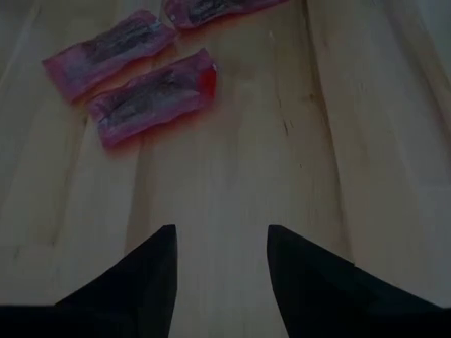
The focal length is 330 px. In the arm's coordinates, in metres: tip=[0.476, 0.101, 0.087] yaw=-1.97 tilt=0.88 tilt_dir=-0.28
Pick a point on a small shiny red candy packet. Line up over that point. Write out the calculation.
Small shiny red candy packet: pixel (172, 90)
Going straight down, the gripper lands at: (234, 294)
Gap right in the picture ~ -0.039 m
Gap up in the picture ~ 0.152 m
Picture right, in the arm's axes = (cos(yaw), sin(yaw)) = (cos(-1.97), sin(-1.97)) = (-0.389, -0.921)
Picture up, in the arm's axes = (-sin(yaw), cos(yaw)) = (0.921, -0.389)
Move = gap right * picture right + gap up * picture up = -0.039 * (-0.389, -0.921) + 0.152 * (0.921, -0.389) = (0.155, -0.023) m
New position = tip + move = (0.476, 0.101) + (0.155, -0.023) = (0.631, 0.078) m
Distance to move = sqrt(0.155**2 + (-0.023)**2) = 0.157 m
Already lined up (within 0.02 m)? 0.157 >= 0.02, so no
